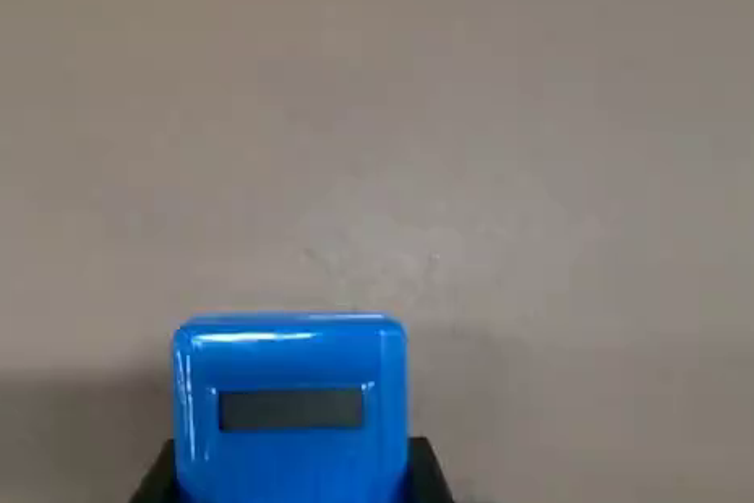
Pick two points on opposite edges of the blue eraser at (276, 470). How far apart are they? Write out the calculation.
Physical size ≈ 4.8 cm
Endpoints: (177, 470), (406, 470)
Size in the image = 406 - 177 = 229 px
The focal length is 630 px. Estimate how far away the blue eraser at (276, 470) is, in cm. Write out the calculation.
Distance = focal length * physical size / size in the image = 630 * 4.8 / 229 = 13.2 cm
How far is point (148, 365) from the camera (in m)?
0.186
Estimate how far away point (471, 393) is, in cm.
19.1
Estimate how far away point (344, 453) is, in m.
0.131
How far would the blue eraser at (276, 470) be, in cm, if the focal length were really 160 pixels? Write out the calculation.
Distance = focal length * physical size / size in the image = 160 * 4.8 / 229 = 3.4 cm
